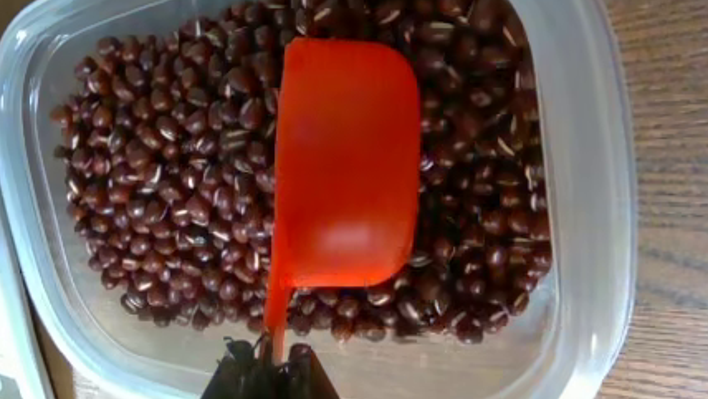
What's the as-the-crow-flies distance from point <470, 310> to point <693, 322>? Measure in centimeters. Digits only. 6.5
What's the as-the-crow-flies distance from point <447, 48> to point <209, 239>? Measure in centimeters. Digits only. 8.5
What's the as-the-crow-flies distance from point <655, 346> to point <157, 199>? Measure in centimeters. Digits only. 14.7
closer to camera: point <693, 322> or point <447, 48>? point <447, 48>
